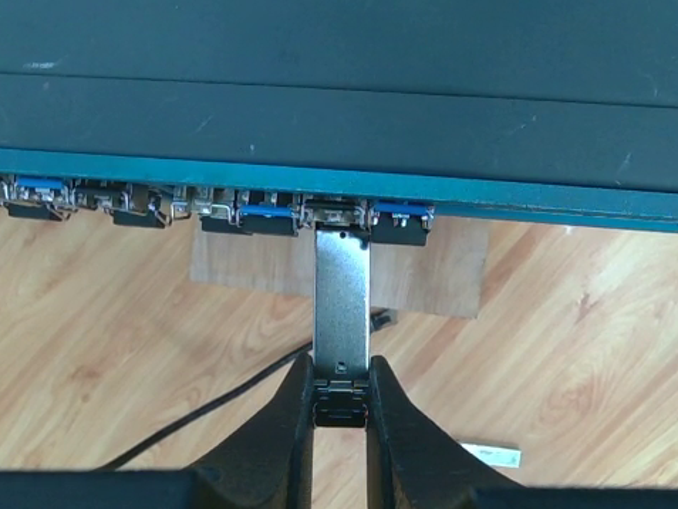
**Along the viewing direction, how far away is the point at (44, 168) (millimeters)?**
Somewhere near 119mm.

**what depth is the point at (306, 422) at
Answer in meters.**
Approximately 0.097m.

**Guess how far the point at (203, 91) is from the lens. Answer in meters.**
That's 0.114m.

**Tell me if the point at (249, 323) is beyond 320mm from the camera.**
Yep.

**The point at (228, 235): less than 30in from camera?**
Yep.

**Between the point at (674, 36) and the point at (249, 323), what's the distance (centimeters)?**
About 37.1cm, straight-line.

